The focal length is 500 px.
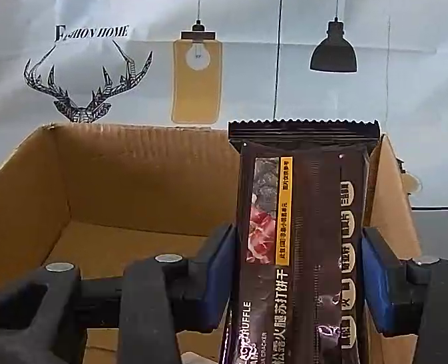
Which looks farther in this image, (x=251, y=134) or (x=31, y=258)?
(x=31, y=258)

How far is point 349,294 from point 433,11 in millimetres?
530

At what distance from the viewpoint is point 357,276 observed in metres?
0.12

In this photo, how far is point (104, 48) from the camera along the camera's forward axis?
1.947 feet

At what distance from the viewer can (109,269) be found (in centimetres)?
39.2

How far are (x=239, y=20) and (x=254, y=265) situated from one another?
49.0 centimetres

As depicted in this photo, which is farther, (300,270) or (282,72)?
(282,72)

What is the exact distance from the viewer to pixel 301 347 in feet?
0.37

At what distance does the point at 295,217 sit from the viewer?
0.13m

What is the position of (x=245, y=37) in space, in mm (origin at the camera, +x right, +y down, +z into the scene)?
(24, -171, 575)

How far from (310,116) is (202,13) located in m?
0.18

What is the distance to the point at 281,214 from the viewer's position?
0.13 metres

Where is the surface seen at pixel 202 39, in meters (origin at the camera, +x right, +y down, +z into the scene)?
(-0.028, -0.169, 0.579)

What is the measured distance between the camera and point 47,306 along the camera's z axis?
8.2cm

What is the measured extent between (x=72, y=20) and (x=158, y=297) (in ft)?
2.01

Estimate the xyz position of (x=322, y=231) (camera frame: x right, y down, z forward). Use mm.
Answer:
(25, 13, 126)

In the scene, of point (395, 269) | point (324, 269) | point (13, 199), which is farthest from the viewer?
point (13, 199)

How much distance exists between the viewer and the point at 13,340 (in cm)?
6.9

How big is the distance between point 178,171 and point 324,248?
27.3 centimetres

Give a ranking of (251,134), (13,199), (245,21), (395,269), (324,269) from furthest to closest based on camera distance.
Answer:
(245,21)
(13,199)
(251,134)
(324,269)
(395,269)

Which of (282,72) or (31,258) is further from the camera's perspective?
(282,72)

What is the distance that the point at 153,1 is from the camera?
57.9 centimetres
